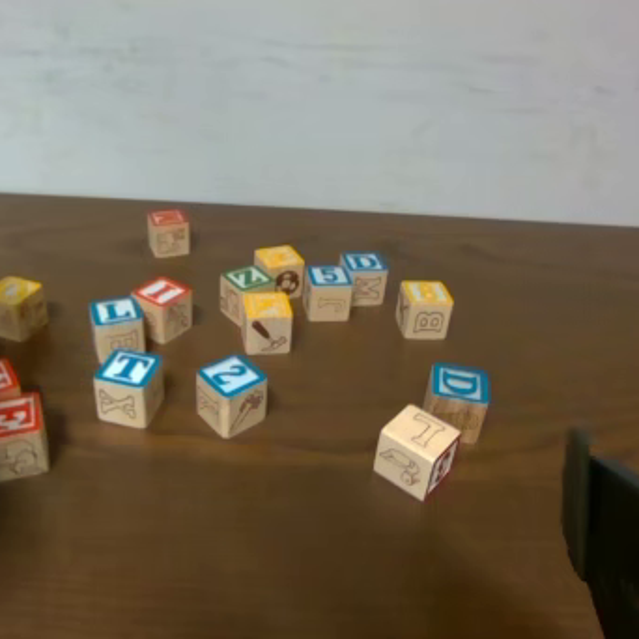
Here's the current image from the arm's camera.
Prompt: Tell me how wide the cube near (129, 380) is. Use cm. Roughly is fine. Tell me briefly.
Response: In reality, the cube near (129, 380) is 4 centimetres wide.

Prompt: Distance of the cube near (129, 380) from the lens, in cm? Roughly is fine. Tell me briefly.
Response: Seen from the camera, the cube near (129, 380) lies at a depth of 33 centimetres.

